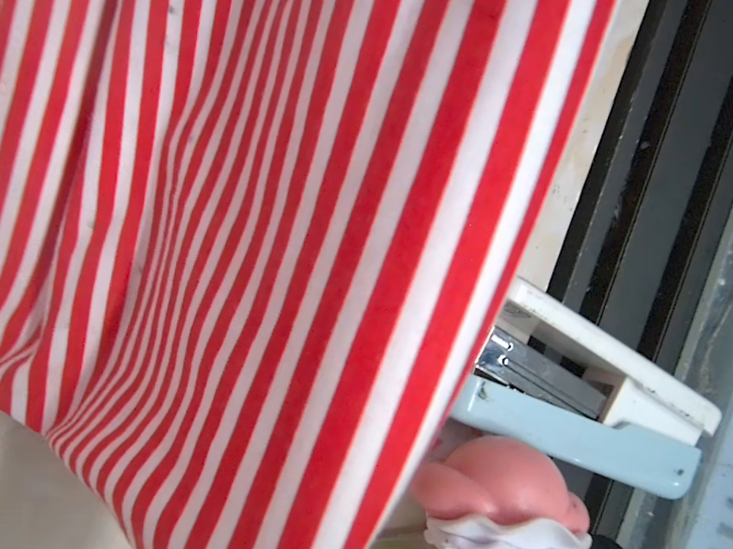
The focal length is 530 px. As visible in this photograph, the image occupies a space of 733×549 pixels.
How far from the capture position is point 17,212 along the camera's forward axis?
0.161 m

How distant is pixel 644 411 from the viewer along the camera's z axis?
0.212m

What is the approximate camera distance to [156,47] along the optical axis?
169 mm

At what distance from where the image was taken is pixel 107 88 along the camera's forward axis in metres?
0.166

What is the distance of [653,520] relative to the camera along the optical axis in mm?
240

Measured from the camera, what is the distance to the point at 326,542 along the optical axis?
0.075 metres

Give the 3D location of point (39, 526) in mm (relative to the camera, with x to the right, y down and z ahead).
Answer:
(-120, 86, 171)

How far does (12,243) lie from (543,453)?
19.2 centimetres

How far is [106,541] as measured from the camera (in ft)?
0.583

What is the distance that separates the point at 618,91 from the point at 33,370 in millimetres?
248

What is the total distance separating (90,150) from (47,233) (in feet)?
0.098

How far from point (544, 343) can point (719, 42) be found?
0.470 feet

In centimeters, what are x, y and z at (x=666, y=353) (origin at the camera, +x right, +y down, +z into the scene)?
(12.2, 3.2, 24.2)

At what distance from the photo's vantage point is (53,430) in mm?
154

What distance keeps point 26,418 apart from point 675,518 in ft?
0.859

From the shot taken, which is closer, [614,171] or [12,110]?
[12,110]

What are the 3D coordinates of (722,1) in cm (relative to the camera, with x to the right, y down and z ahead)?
(14.2, -10.3, 25.5)

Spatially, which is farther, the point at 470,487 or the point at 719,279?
the point at 719,279

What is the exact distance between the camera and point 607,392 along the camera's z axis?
0.213 meters

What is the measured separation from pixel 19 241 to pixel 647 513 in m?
0.267
